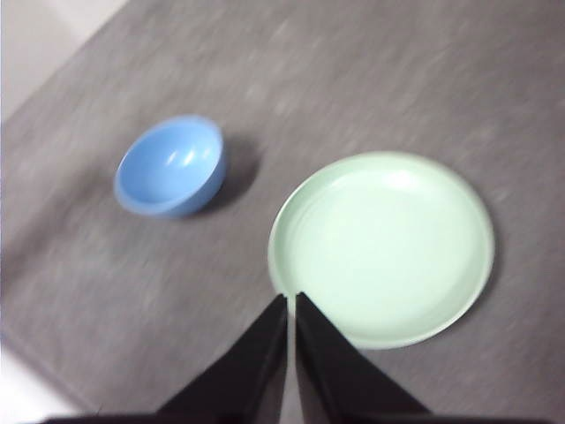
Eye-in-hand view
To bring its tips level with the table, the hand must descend 10 in.
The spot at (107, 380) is 0 in above the table.
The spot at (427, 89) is 0 in above the table.
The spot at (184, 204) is 2 in above the table.
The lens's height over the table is 14 in.
